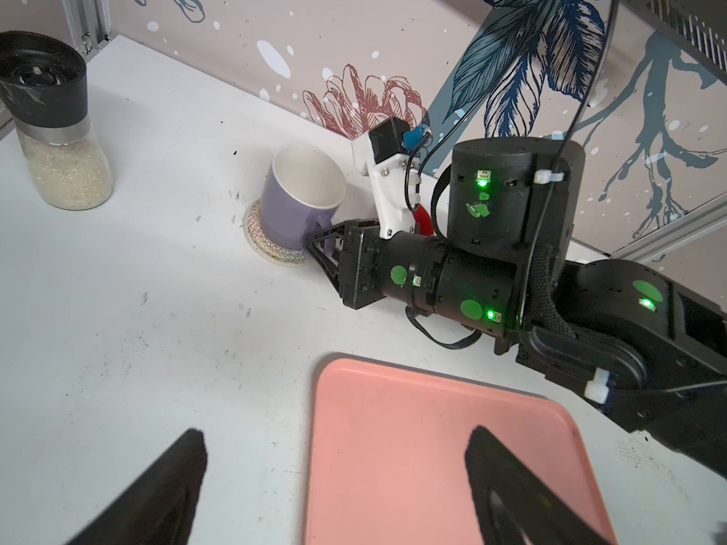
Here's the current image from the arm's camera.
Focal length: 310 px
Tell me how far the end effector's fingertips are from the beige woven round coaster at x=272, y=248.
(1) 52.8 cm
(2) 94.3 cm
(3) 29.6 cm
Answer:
3
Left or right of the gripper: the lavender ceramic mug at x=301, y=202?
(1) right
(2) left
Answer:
2
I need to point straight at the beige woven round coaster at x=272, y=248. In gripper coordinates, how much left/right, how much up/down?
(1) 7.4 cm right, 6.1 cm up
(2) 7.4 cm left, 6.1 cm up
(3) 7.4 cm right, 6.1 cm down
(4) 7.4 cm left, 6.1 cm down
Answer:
4
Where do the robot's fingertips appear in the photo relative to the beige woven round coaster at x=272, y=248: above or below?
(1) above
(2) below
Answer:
2
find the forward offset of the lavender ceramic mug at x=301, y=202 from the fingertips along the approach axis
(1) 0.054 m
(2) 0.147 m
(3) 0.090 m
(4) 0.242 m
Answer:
4
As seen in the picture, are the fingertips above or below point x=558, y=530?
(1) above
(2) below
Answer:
1
